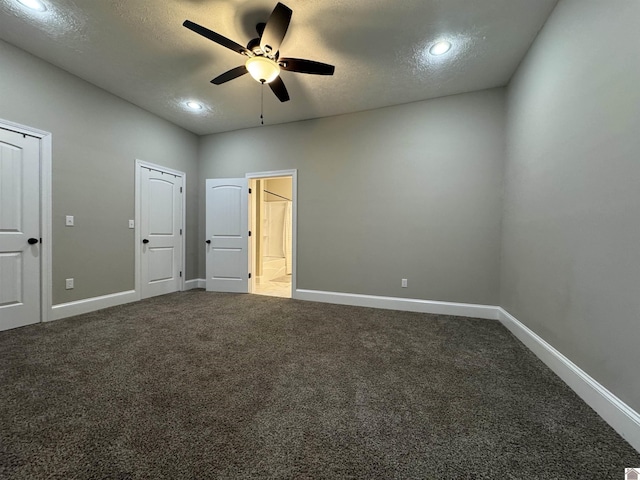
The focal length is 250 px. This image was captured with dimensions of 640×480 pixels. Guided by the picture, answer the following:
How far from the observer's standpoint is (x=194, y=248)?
472 cm

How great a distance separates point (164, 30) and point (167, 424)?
3076 millimetres

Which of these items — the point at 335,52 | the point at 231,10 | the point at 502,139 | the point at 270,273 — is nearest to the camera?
the point at 231,10

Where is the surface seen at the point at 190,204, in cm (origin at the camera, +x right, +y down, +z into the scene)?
(-241, -66, 460)

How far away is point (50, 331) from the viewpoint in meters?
2.53

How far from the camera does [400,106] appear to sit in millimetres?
3465

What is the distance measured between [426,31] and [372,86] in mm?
900

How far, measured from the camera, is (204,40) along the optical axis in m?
2.34

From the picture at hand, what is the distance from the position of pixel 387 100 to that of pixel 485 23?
1345 millimetres

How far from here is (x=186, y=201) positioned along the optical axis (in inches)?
178

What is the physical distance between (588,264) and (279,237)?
6.00m

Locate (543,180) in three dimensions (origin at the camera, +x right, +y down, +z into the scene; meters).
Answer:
(1.94, -0.52, 2.15)

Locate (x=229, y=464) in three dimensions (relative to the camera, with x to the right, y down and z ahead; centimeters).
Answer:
(-40, 99, 109)

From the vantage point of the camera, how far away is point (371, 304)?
11.9ft

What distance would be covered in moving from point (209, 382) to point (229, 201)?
331cm

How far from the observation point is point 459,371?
1.89 metres

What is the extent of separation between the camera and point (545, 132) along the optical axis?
2117 millimetres

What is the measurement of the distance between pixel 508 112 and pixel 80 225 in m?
5.37

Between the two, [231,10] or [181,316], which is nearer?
[231,10]

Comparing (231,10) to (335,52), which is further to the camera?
(335,52)

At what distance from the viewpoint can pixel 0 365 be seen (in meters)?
1.88

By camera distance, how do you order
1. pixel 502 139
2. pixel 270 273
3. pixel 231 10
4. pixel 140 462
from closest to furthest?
pixel 140 462 → pixel 231 10 → pixel 502 139 → pixel 270 273

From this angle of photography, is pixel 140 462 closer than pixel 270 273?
Yes
